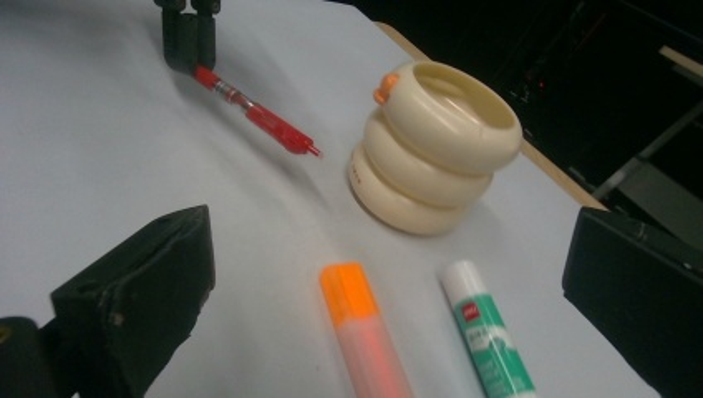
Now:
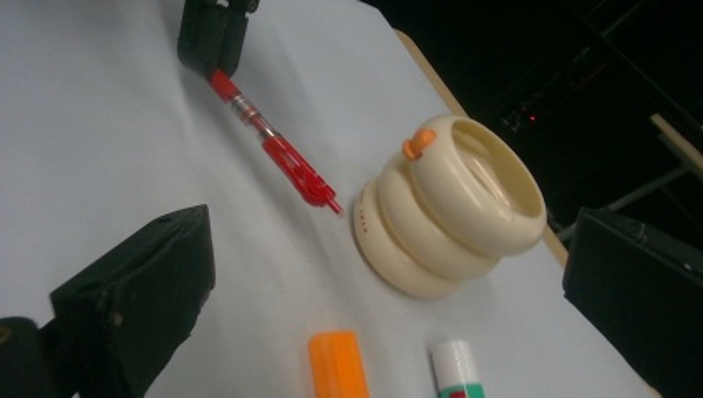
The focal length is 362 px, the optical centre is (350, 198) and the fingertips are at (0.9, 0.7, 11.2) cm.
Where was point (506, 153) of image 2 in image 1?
[477, 87]
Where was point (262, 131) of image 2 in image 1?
[244, 104]
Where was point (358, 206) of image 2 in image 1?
[351, 164]
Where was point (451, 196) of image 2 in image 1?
[422, 123]
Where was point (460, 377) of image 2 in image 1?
[467, 290]
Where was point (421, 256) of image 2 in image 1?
[415, 192]
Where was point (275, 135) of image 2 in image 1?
[255, 105]
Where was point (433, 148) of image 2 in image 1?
[398, 87]
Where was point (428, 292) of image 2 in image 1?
[431, 228]
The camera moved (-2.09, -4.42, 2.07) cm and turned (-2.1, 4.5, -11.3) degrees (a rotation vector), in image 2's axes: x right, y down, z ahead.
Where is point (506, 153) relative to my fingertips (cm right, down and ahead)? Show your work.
Match in image 1: (477, 87)
Lens distortion: small
With the camera's turn undone = (477, 87) rotated by (2.1, -4.5, 11.3) degrees = (467, 100)
Disparity in y = 100 − 153 = -53 px
Pixels from centre = 100 − 198 = -98 px
Depth = (focal length × move down − pixels from centre × move ahead) ÷ disparity = (362 × (-4.42) − (-98) × 2.07) ÷ (-53) = (-1600.04 − (-202.86)) ÷ (-53) = -1397.18 ÷ (-53) = 26.4 cm
Right of the camera = (x − centre x) × depth ÷ focal length = (506 − 350) × 26.4 ÷ 362 = 11.4 cm
Down from the camera = (y − centre y) × depth ÷ focal length = (153 − 198) × 26.4 ÷ 362 = -3.3 cm
From the fingertips = (right, down, depth) − fingertips = (11.4, -3.3, 26.4) − (0.9, 0.7, 11.2) = (10.5, -4.0, 15.2) cm
Would closing now pinch that exact spot? no
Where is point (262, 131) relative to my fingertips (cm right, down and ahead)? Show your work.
Match in image 1: (244, 104)
Lens distortion: small
With the camera's turn undone = (244, 104) rotated by (2.1, -4.5, 11.3) degrees = (234, 65)
Disparity in y = 65 − 131 = -66 px
Pixels from centre = 65 − 198 = -133 px
Depth = (focal length × move down − pixels from centre × move ahead) ÷ disparity = (362 × (-4.42) − (-133) × 2.07) ÷ (-66) = (-1600.04 − (-275.31)) ÷ (-66) = -1324.73 ÷ (-66) = 20.1 cm
Right of the camera = (x − centre x) × depth ÷ focal length = (262 − 350) × 20.1 ÷ 362 = -4.9 cm
Down from the camera = (y − centre y) × depth ÷ focal length = (131 − 198) × 20.1 ÷ 362 = -3.7 cm
From the fingertips = (right, down, depth) − fingertips = (-4.9, -3.7, 20.1) − (0.9, 0.7, 11.2) = (-5.8, -4.4, 8.9) cm
Would closing now pinch that exact spot? no
